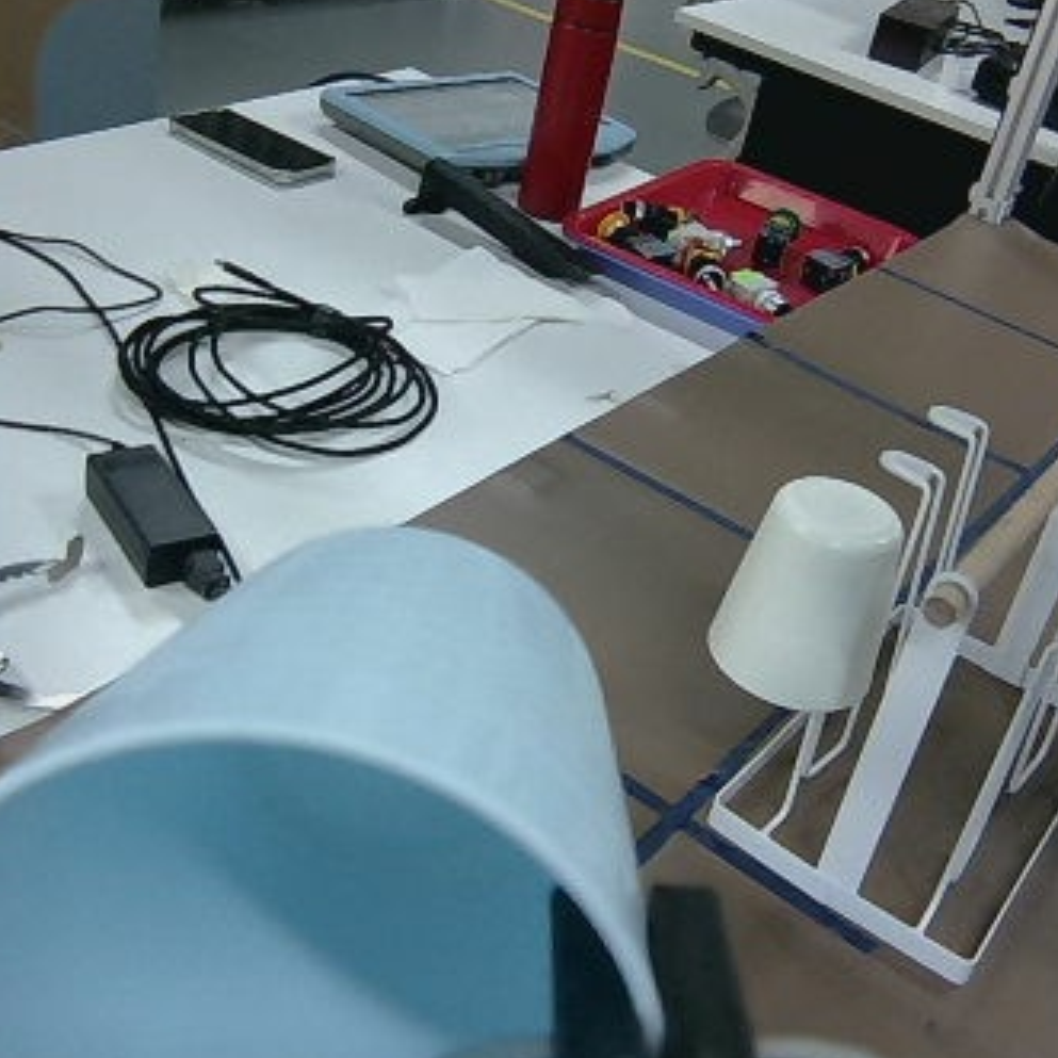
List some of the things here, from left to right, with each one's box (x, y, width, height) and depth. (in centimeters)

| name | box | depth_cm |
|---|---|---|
| black power adapter | [86, 444, 147, 154] | 87.5 |
| coiled black cable | [118, 262, 320, 195] | 109.5 |
| smartphone | [169, 109, 167, 76] | 143.2 |
| red plastic tray | [563, 160, 354, 172] | 152.3 |
| white cup | [706, 476, 199, 234] | 63.3 |

